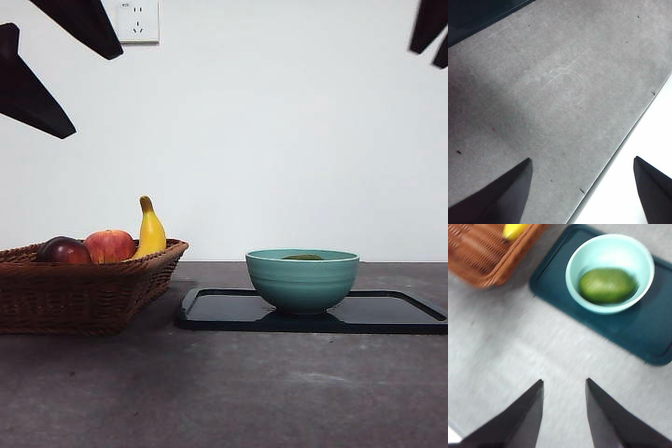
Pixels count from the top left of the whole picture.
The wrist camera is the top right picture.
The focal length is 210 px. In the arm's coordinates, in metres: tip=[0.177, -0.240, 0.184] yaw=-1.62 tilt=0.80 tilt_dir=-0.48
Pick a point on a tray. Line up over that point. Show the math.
Tray: at (459, 18)
Going straight down, the gripper lands at: (533, 177)
Gap right in the image ≈ -0.113 m
Gap up in the image ≈ 0.194 m
Image right, in the arm's axes = (cos(yaw), sin(yaw)) = (cos(-1.62), sin(-1.62)) = (-0.049, -0.999)
Image up, in the arm's axes = (-sin(yaw), cos(yaw)) = (0.999, -0.049)
Move = gap right × image right + gap up × image up = -0.113 × (-0.049, -0.999) + 0.194 × (0.999, -0.049) = (0.199, 0.103) m
Goal = tip + move = (0.177, -0.240) + (0.199, 0.103) = (0.376, -0.137) m
Distance to move = √(0.199² + 0.103²) = 0.224 m
Already lined up (within 0.02 m)? 0.224 ≥ 0.02, so no
